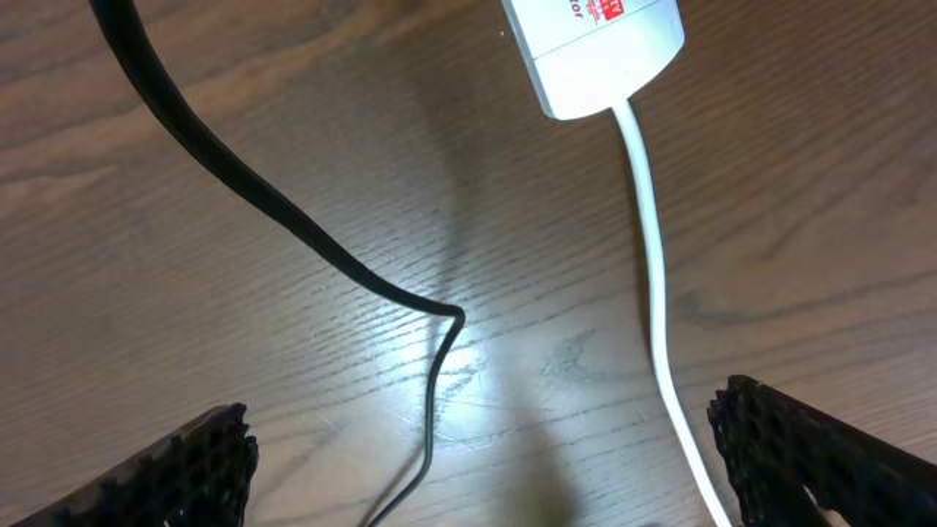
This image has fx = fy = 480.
Question: Is the fingertip distance to the white adapter at x=600, y=44 shorter than 0.3 metres?
Answer: yep

